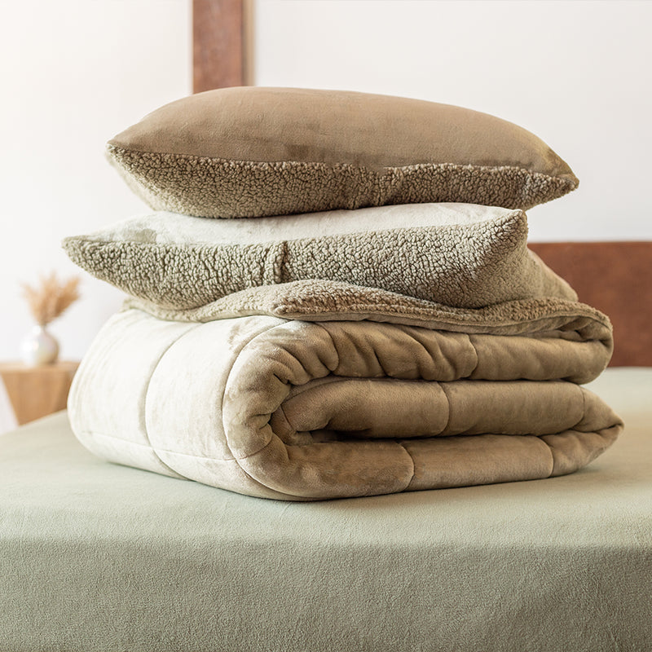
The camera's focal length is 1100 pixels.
**Taking the tan fleece blanket at pixel 345,391 as the reference, how far behind it is the dried pampas grass at pixel 50,297 in depth, in metres? Answer in JSON.**
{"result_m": 2.24}

**Need the closer of the white vase and the tan velvet pillow at pixel 324,253 to the camera. Answer in JSON.**
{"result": "tan velvet pillow"}

**Give me the direct distance from the dried pampas grass at pixel 50,297 to the white vase at pixel 39,347. Answer in metres. Answer in JSON.**
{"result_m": 0.16}

**Does the spot at pixel 291,450 or the spot at pixel 591,47 sit farther from the camera? Answer in JSON.**
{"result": "spot at pixel 591,47"}

**Need depth of the spot at pixel 394,429 from the camera. Answer in metres. Answer in JSON.**
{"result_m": 1.22}

**Depth to the spot at pixel 132,66, please. Answer in metres. Answer in JSON.**
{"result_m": 3.69}

